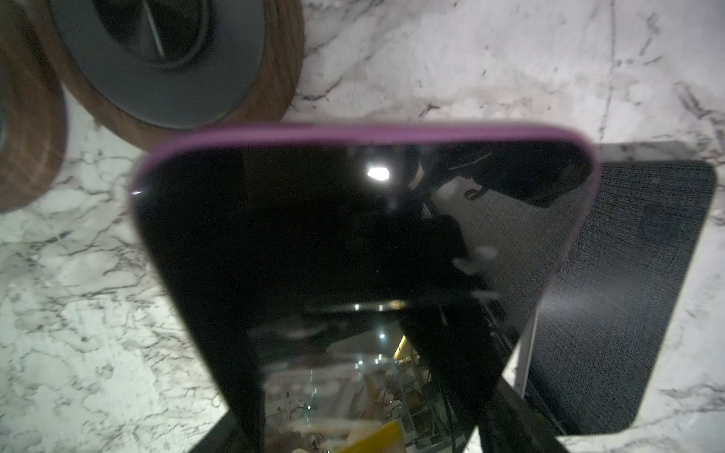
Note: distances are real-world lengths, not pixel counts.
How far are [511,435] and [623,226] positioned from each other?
10.7 cm

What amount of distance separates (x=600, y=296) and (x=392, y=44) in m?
0.145

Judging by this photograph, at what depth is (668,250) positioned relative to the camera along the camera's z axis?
118 mm

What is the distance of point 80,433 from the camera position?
0.465ft

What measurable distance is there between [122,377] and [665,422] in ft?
1.061

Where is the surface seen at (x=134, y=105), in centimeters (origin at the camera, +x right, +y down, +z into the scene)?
(-8.7, -4.3, 9.2)

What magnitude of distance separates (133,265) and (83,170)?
0.042 metres

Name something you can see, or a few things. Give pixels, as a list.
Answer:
- purple-cased phone (354, 255)

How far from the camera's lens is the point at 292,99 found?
103mm

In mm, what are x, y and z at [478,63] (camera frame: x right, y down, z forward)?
(43, -65, 104)

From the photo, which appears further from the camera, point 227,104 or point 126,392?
point 126,392

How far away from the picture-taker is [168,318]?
0.415 feet

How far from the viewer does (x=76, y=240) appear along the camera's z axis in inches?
4.52

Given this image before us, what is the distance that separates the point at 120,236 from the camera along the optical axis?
4.54 inches

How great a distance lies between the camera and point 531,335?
0.418 ft

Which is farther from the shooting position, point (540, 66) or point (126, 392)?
point (126, 392)

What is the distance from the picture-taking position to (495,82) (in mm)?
106

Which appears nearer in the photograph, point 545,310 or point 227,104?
point 227,104
